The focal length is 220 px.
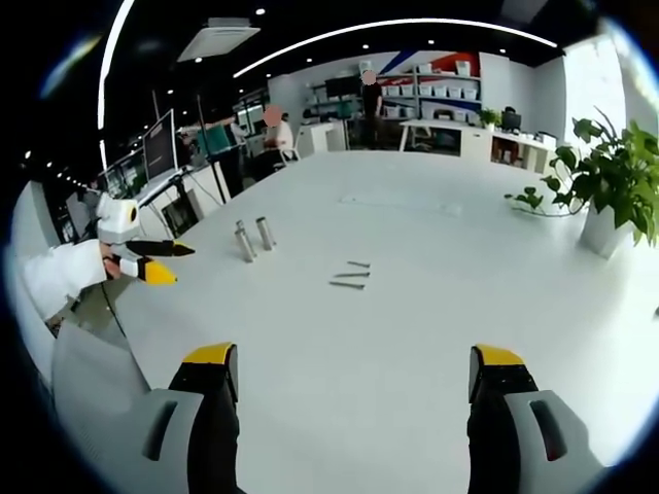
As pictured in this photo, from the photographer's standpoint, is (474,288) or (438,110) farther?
(438,110)

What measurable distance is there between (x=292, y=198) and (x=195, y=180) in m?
1.725

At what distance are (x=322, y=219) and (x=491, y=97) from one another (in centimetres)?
533.7

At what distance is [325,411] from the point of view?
0.177 meters

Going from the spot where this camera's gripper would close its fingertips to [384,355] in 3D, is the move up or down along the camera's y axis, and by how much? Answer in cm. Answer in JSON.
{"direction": "down", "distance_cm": 5.4}

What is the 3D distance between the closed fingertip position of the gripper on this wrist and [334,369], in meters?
0.113

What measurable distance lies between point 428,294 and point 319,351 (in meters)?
0.162

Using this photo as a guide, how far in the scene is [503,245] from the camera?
0.334 metres

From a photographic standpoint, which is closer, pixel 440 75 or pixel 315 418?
pixel 315 418

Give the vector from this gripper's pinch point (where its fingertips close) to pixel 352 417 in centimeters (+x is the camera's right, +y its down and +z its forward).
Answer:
(0.5, 10.0, 4.3)

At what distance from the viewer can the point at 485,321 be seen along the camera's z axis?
22.7 cm

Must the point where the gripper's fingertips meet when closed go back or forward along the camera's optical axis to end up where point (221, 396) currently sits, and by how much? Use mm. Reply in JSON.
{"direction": "back", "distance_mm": 82}

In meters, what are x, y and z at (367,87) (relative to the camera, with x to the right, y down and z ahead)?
(0.482, -3.271, 3.448)

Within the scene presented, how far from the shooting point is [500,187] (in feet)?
1.788

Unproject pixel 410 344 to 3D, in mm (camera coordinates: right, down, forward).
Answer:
(77, 106, 227)

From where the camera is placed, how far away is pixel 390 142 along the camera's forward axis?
449.5cm

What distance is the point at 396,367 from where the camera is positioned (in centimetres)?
20.7

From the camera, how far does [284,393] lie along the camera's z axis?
0.194 metres

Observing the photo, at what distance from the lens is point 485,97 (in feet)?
10.192

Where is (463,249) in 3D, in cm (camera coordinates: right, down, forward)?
(21.2, -0.4, 34.2)

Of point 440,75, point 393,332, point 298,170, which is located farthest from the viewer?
point 440,75

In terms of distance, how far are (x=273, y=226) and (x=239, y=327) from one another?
0.897 feet

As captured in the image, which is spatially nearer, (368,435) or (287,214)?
(368,435)

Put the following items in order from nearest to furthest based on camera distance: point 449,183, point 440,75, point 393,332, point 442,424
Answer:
point 442,424 → point 393,332 → point 449,183 → point 440,75

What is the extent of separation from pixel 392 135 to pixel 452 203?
4843 millimetres

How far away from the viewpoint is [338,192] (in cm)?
59.8

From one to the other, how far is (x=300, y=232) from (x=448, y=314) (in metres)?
0.328
